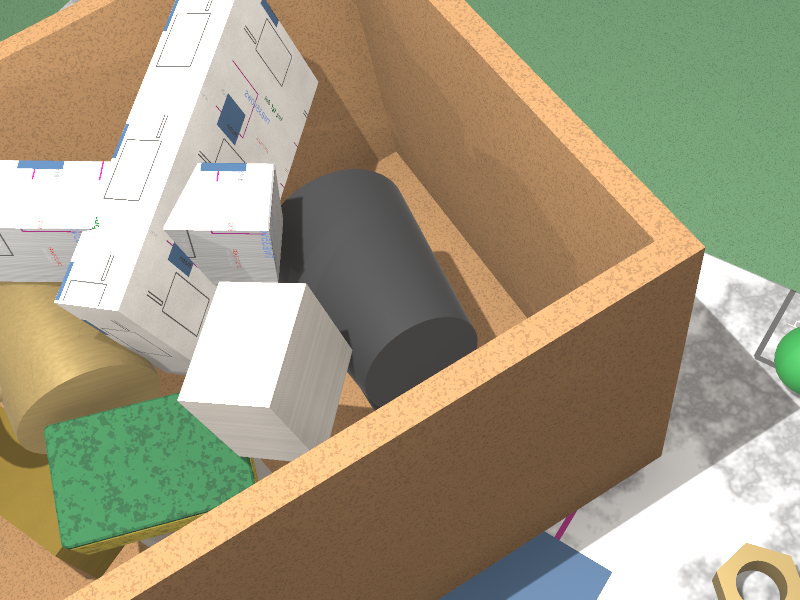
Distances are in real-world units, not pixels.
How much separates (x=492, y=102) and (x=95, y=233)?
0.190 metres

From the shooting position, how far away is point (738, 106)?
179.4 centimetres

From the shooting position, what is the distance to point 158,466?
1.413ft

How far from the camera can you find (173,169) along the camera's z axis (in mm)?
414

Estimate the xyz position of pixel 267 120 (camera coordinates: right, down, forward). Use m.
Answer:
(-0.069, -0.094, 0.483)

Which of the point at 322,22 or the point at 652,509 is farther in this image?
the point at 322,22

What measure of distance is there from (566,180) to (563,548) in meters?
0.224

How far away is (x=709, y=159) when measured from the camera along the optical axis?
5.723 ft

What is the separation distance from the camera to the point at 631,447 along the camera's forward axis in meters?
0.486

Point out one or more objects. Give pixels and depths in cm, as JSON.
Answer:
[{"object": "block", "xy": [267, 370], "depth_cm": 36.7}, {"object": "box", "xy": [176, 124], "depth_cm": 42.2}]

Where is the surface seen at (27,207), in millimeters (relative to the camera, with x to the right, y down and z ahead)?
(-168, -42, 416)

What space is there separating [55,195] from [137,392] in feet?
0.358

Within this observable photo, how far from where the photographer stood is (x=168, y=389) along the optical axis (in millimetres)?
603

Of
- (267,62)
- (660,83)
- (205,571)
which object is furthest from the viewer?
(660,83)

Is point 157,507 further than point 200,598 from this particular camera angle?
Yes

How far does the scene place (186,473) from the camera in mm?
430

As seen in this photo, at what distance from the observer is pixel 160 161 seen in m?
0.416

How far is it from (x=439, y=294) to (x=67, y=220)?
0.565 feet
